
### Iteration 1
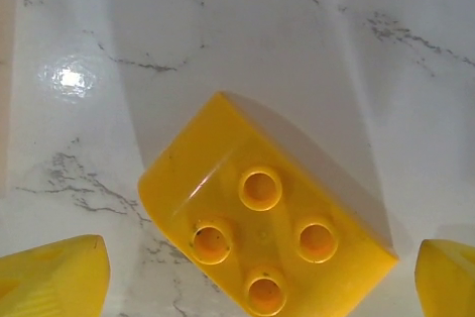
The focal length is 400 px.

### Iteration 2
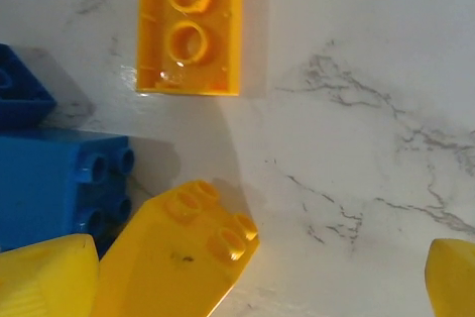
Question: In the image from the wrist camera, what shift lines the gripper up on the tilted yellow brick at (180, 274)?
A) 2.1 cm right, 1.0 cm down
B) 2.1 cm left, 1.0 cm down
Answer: B

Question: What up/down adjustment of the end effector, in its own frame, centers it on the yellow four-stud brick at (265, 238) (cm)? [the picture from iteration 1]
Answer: 0.6 cm up.

